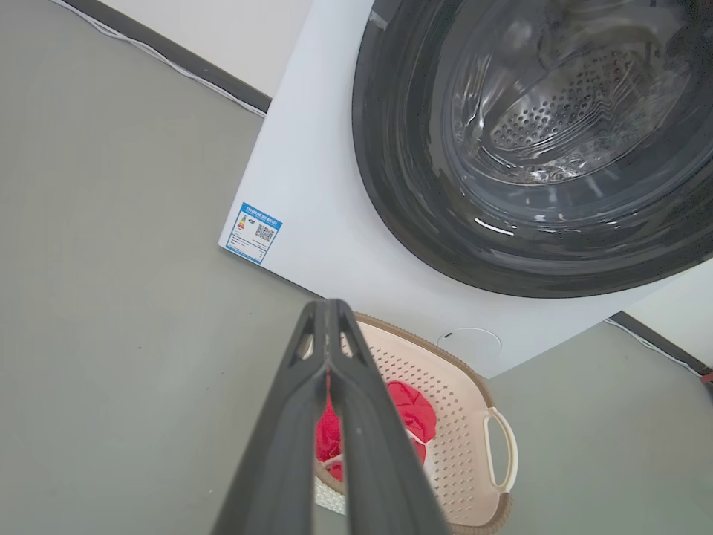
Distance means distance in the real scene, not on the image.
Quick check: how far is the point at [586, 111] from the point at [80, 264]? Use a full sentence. Measured in 3D, the distance from the point at [586, 111] to the point at [80, 264] is 71.0 centimeters.
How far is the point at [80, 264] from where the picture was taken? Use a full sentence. The camera sees the point at [80, 264] at a depth of 49.5 centimeters.
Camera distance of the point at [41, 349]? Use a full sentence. The range from the camera to the point at [41, 349] is 40.6 centimeters.
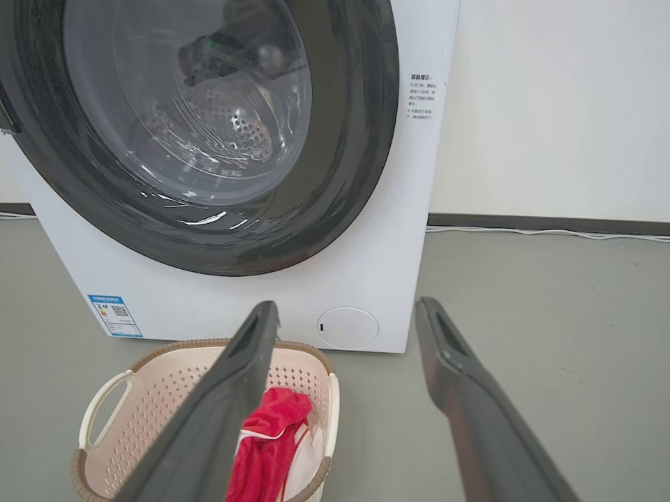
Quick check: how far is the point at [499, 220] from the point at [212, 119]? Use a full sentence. Measured in 3D, the distance from the point at [499, 220] to the point at [212, 119] is 101.0 centimeters.
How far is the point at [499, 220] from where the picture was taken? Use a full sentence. The camera sees the point at [499, 220] at a depth of 118.2 centimeters.
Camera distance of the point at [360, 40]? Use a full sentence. The range from the camera to the point at [360, 40] is 39.8 centimeters.
